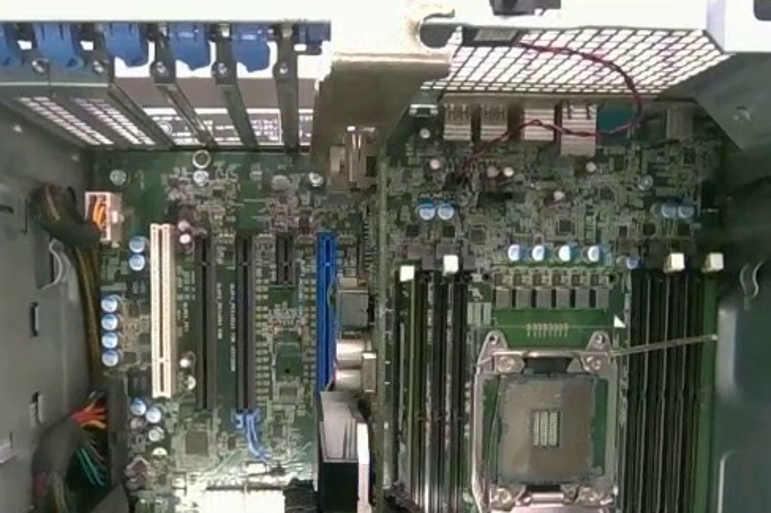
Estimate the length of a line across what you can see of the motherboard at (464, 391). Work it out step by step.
Physical span ≈ 30.9 cm
Opposite edges: (125, 423), (711, 368)
Apparent span = √((711 - 125)² + (423 - 368)²) = 589 px
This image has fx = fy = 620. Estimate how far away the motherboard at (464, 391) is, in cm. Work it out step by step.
Depth = focal length · physical span / apparent span = 620 · 30.9 / 589 = 32.5 cm
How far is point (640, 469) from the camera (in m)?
0.328
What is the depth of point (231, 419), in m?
0.321
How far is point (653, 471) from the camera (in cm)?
32.6
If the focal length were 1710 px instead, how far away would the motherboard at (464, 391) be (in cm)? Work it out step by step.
Depth = focal length · physical span / apparent span = 1710 · 30.9 / 589 = 89.7 cm
